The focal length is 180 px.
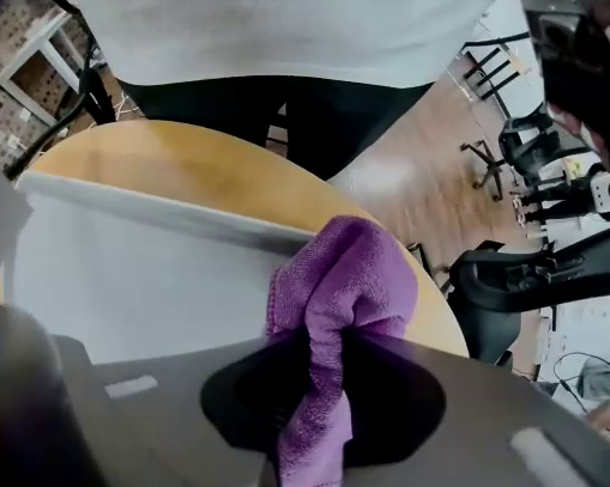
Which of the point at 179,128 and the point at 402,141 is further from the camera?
the point at 402,141

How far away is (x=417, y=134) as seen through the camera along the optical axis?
1045 millimetres

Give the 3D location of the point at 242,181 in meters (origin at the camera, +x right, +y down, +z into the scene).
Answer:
(-0.046, -0.045, 0.128)

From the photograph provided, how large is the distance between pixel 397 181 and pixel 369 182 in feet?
0.650

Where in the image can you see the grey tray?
[128,263]

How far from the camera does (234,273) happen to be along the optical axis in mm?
110

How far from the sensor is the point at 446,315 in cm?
14.3

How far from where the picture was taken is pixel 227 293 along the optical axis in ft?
0.355

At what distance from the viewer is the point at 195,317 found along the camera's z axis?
104 millimetres

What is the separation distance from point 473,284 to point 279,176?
629 mm

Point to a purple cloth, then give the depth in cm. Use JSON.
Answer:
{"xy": [338, 290], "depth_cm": 9.3}

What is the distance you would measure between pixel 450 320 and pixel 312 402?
0.511 feet

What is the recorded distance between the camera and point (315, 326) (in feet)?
0.313

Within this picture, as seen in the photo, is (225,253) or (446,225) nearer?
(225,253)

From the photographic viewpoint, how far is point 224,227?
102 mm

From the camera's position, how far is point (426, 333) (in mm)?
137

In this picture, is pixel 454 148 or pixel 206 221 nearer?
pixel 206 221

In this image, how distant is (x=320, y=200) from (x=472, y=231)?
154.8 centimetres

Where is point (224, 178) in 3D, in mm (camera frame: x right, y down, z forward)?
(-60, -47, 126)
